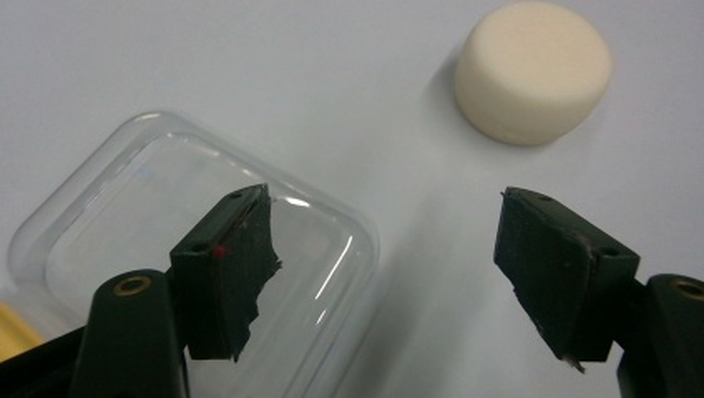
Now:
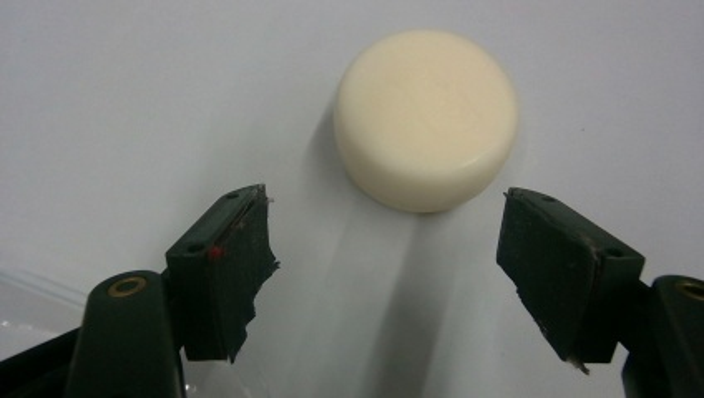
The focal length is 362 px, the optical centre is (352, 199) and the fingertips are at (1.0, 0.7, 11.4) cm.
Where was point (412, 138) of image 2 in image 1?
[528, 69]
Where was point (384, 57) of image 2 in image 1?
[511, 14]
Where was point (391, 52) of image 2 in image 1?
[517, 12]
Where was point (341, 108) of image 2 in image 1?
[475, 40]
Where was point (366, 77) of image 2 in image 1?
[496, 24]
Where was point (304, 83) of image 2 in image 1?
[430, 38]
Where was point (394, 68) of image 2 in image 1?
[518, 22]
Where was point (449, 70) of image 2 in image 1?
[561, 30]
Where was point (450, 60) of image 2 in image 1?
[562, 24]
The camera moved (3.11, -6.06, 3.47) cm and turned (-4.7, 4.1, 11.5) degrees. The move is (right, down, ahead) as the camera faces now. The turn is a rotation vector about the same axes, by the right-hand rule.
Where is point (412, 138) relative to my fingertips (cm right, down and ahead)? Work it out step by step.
Same point in image 1: (528, 69)
Lens distortion: small
Corrected for the turn = (528, 69) rotated by (4.7, -4.1, -11.5) degrees = (471, 8)
Shift in y = 8 - 138 = -130 px
Pixels from centre = 8 - 199 = -191 px
Depth = (focal length * move down - pixels from centre * move ahead) / shift = (362 * (-6.06) - (-191) * 3.47) / (-130) = (-2193.72 - (-662.77)) / (-130) = -1530.95 / (-130) = 11.8 cm
Right of the camera = (x - centre x) * depth / focal length = (412 - 352) * 11.8 / 362 = 2.0 cm
Down from the camera = (y - centre y) * depth / focal length = (138 - 199) * 11.8 / 362 = -2.0 cm
From the fingertips = (right, down, depth) - fingertips = (2.0, -2.0, 11.8) - (1.0, 0.7, 11.4) = (1.0, -2.7, 0.4) cm
Would the fingertips close on that exact spot? no
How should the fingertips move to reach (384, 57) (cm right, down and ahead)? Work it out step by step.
Same point in image 1: (511, 14)
Lens distortion: small
Corrected for the turn = (511, 14) rotated by (4.7, -4.1, -11.5) degrees = (445, -46)
Shift in y = -46 - 57 = -103 px
Pixels from centre = -46 - 199 = -245 px
Depth = (focal length * move down - pixels from centre * move ahead) / shift = (362 * (-6.06) - (-245) * 3.47) / (-103) = (-2193.72 - (-850.15)) / (-103) = -1343.57 / (-103) = 13.0 cm
Right of the camera = (x - centre x) * depth / focal length = (384 - 352) * 13.0 / 362 = 1.1 cm
Down from the camera = (y - centre y) * depth / focal length = (57 - 199) * 13.0 / 362 = -5.1 cm
From the fingertips = (right, down, depth) - fingertips = (1.1, -5.1, 13.0) - (1.0, 0.7, 11.4) = (0.1, -5.8, 1.6) cm
Would the fingertips close on that exact spot? no
